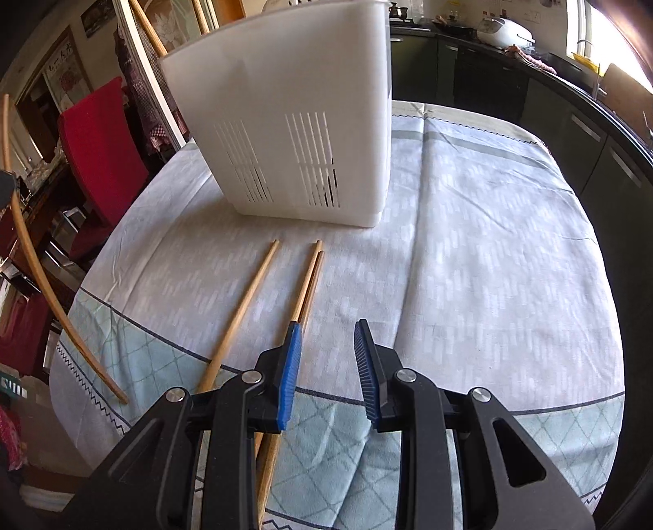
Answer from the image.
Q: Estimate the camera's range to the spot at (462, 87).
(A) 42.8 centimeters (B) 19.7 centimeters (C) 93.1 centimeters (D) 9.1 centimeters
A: C
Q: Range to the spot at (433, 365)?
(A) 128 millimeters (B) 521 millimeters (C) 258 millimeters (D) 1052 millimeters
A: A
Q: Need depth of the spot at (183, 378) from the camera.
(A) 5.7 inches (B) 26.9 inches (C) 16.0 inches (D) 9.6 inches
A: A
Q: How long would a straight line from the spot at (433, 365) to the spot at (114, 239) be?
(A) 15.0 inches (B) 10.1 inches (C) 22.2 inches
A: A
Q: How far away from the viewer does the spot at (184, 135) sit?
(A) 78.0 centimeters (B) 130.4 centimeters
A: A
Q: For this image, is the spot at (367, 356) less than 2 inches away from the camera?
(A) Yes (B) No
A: B
